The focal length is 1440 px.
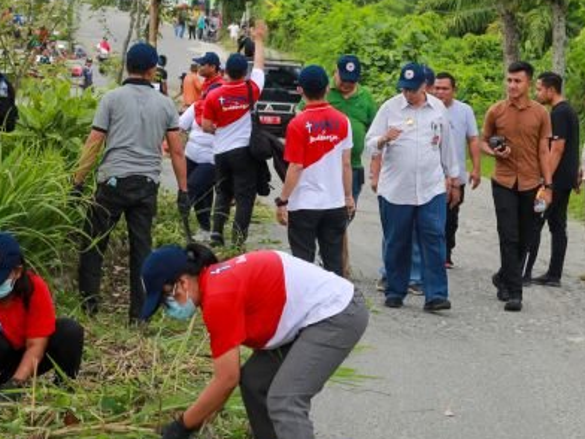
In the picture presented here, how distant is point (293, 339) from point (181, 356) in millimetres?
1746

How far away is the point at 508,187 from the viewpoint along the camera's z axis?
11779 millimetres

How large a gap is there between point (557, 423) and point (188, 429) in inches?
112

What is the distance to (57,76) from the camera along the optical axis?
1483 centimetres

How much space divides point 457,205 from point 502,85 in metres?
18.4

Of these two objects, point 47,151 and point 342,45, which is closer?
point 47,151

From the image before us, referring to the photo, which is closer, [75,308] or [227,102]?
[75,308]

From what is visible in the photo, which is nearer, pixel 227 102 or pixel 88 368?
pixel 88 368

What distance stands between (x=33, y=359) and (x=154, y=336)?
1.78m

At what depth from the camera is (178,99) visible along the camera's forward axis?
3132cm

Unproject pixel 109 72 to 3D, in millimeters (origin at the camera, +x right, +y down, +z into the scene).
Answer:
(-3606, -2914, 28870)

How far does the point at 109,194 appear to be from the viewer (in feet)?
32.7

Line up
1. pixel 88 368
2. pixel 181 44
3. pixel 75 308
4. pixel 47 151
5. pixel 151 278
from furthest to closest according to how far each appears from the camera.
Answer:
pixel 181 44 > pixel 47 151 > pixel 75 308 > pixel 88 368 > pixel 151 278

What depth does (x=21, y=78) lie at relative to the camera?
1451 centimetres

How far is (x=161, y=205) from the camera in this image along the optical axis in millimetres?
14700

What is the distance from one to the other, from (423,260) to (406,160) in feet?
2.68

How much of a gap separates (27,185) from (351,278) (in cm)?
373

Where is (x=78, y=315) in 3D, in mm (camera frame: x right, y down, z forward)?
(-1384, 621, 9590)

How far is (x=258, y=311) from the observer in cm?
614

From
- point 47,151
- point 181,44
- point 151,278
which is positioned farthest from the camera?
point 181,44

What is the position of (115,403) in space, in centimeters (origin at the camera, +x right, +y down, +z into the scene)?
(-82, 85, 686)

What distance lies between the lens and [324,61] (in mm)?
38145

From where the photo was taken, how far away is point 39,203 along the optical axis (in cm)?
977
